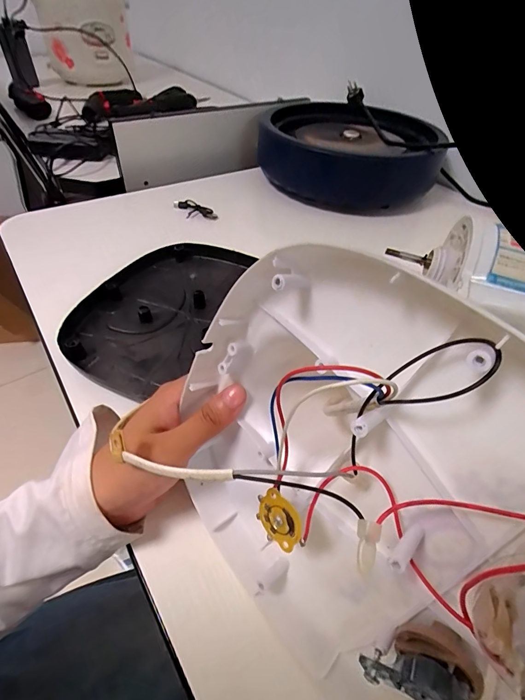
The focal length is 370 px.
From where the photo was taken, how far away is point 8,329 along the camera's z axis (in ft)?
4.116

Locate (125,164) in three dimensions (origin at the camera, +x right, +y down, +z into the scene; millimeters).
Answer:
(-230, -313, 621)

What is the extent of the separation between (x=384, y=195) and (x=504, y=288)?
0.288 meters

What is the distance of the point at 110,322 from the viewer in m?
0.362

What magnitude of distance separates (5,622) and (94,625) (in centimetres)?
18.1

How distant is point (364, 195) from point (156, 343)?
40.2 cm

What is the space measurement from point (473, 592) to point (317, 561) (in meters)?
0.101

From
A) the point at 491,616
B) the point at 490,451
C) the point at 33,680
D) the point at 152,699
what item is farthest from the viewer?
the point at 152,699

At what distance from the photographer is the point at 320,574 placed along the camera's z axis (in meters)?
0.210

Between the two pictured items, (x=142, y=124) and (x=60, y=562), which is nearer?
(x=60, y=562)

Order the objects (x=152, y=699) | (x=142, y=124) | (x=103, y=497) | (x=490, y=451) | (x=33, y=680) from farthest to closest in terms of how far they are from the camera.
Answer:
(x=142, y=124)
(x=152, y=699)
(x=33, y=680)
(x=103, y=497)
(x=490, y=451)

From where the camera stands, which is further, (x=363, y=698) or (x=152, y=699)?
(x=152, y=699)

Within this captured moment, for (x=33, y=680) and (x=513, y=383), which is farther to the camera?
(x=33, y=680)

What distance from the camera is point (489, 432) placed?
0.472ft

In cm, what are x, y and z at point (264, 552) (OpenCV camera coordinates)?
(0.1, 12.5, 22.7)

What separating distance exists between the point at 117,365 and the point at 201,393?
0.133 metres

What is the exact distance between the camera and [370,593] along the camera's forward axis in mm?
190

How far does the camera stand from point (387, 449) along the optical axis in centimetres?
17.2

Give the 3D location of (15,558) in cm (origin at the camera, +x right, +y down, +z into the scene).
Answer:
(-14.0, 11.8, 20.9)

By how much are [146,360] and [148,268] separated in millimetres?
141

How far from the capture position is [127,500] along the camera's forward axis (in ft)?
0.672

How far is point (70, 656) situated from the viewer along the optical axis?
1.121 ft

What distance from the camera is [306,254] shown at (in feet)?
0.540
